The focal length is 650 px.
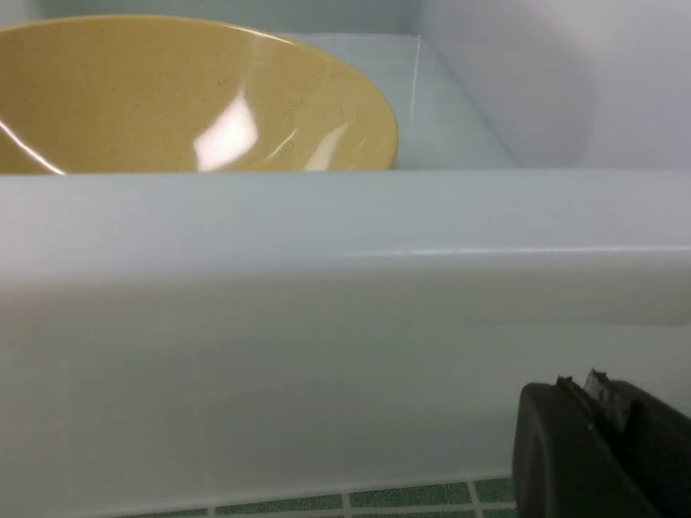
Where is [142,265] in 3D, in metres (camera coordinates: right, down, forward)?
(-0.039, 0.001, 0.124)

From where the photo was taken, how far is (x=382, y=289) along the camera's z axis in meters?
0.138

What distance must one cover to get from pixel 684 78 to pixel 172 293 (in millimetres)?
263

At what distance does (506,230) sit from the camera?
5.58 inches

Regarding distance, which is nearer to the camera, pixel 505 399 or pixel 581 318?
pixel 581 318

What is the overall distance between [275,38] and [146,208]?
245mm

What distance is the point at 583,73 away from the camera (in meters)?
0.368

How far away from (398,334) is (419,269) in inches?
0.96

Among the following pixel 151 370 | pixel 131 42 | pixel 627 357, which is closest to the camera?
pixel 151 370

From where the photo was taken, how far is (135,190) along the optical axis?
5.23 inches

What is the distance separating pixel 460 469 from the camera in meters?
0.235

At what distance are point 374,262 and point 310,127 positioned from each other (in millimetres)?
222

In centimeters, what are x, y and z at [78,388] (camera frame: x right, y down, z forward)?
(-6.3, 3.0, 15.2)

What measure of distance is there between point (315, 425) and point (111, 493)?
0.073m

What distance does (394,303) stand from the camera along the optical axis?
0.143 m

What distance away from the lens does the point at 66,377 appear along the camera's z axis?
0.482 ft

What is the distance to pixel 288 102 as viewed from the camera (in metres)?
0.349

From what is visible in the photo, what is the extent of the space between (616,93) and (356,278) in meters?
0.263

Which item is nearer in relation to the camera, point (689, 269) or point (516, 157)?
point (689, 269)

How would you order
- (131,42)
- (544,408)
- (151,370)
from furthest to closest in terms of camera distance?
(131,42) → (151,370) → (544,408)

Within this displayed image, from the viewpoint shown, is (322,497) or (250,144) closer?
(322,497)

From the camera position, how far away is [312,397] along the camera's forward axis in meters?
0.174

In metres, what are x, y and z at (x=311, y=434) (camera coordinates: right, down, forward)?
(-0.010, 0.052, 0.193)
